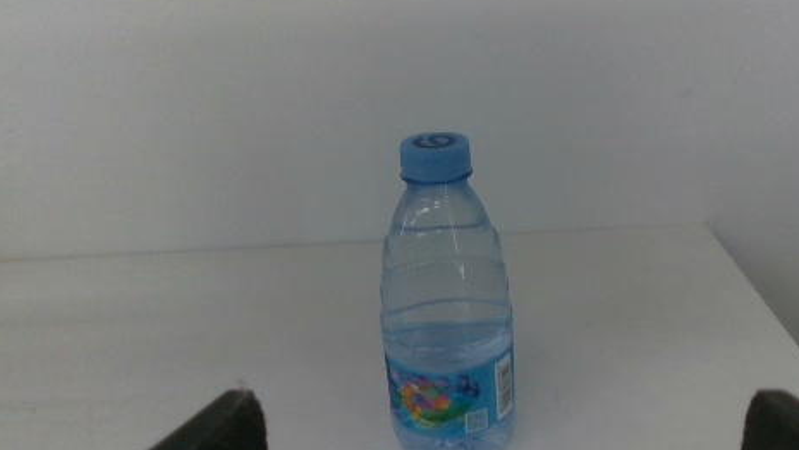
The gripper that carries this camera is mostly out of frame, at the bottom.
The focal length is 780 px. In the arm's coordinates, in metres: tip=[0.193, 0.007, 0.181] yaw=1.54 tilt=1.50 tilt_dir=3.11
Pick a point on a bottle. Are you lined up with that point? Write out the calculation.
Bottle: at (445, 275)
Going straight down, the gripper lands: below the picture
Gap right in the picture ≈ -0.016 m
Gap up in the picture ≈ 0.226 m
Picture right, in the arm's axes = (cos(yaw), sin(yaw)) = (cos(1.54), sin(1.54)) = (0.031, 1.000)
Picture up, in the arm's axes = (-sin(yaw), cos(yaw)) = (-1.000, 0.031)
Move = gap right × picture right + gap up × picture up = -0.016 × (0.031, 1.000) + 0.226 × (-1.000, 0.031) = (-0.226, -0.009) m
Goal = tip + move = (0.193, 0.007) + (-0.226, -0.009) = (-0.033, -0.002) m
Distance to move = √((-0.226)² + (-0.009)²) = 0.226 m
Lined up (within 0.02 m)? 0.226 ≥ 0.02, so no
